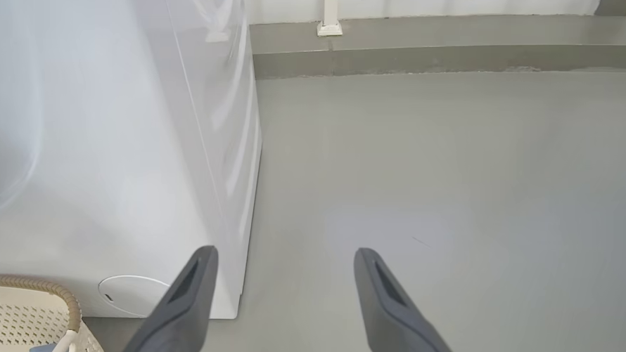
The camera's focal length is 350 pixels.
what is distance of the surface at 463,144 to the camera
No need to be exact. 73 centimeters.
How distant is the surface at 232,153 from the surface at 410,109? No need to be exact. 53 centimeters.
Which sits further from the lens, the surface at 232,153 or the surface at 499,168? The surface at 499,168.
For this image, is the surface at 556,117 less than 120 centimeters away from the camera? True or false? True.
